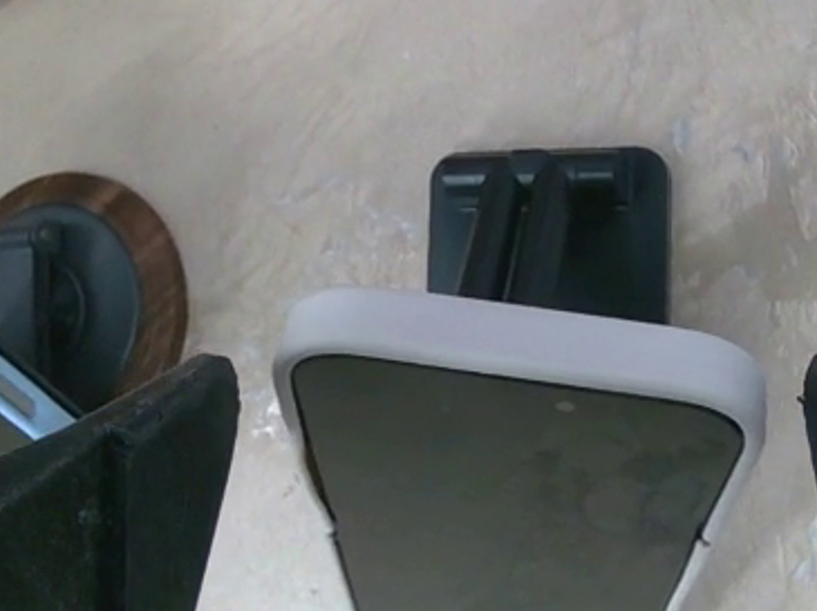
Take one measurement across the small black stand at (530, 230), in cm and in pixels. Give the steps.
Physical span ≈ 7.0 cm
Opposite edges: (429, 226), (672, 236)
Span in the image = √((672 - 429)² + (236 - 226)²) = 243 px
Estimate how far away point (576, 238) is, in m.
0.272
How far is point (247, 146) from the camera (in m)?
0.314
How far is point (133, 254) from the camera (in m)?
0.313
